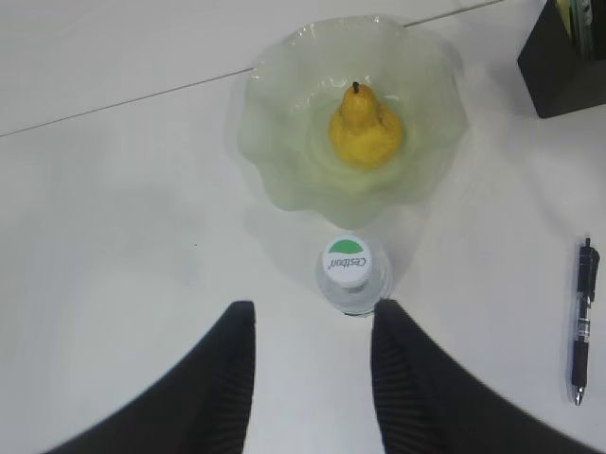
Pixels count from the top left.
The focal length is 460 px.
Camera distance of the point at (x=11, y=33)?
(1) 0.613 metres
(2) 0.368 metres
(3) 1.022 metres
1
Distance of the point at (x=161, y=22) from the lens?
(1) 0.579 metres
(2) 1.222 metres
1
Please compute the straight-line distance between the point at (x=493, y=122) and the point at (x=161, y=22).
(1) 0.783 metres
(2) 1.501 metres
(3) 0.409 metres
3
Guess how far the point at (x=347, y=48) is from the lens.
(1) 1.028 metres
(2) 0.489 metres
2
